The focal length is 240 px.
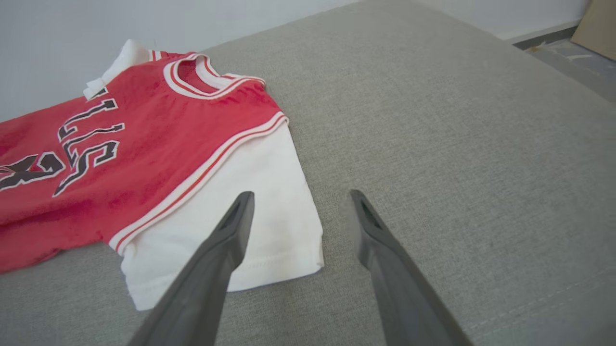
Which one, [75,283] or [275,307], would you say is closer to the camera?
[275,307]

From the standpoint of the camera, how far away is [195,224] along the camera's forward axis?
173mm

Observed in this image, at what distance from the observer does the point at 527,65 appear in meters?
0.223

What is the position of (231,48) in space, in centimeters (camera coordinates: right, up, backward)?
(-11.8, 21.9, -35.6)

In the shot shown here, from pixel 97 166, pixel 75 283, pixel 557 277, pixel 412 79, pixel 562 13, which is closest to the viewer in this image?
pixel 557 277

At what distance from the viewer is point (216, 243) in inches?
3.20

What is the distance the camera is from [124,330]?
14.9 centimetres

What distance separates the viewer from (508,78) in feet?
0.700

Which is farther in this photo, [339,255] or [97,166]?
[97,166]

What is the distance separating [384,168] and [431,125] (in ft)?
0.196

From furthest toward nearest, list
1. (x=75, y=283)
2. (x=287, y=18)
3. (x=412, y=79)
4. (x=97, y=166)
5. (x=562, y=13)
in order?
(x=562, y=13) → (x=287, y=18) → (x=412, y=79) → (x=97, y=166) → (x=75, y=283)

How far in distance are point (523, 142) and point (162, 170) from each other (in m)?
0.287

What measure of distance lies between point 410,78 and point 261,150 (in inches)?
6.46

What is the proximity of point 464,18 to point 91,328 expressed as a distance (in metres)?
0.969

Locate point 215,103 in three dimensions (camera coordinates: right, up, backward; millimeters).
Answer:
(-96, 91, -241)

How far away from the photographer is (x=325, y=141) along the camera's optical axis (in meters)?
0.201

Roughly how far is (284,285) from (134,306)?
0.105 m

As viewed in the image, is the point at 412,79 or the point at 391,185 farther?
the point at 412,79

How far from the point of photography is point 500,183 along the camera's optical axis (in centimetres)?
15.8

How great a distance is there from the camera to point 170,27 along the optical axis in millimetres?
507

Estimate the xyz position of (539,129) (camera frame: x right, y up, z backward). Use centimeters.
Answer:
(18.0, 4.9, -17.6)

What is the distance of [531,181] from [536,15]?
950 millimetres

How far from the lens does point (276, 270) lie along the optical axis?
15.0cm
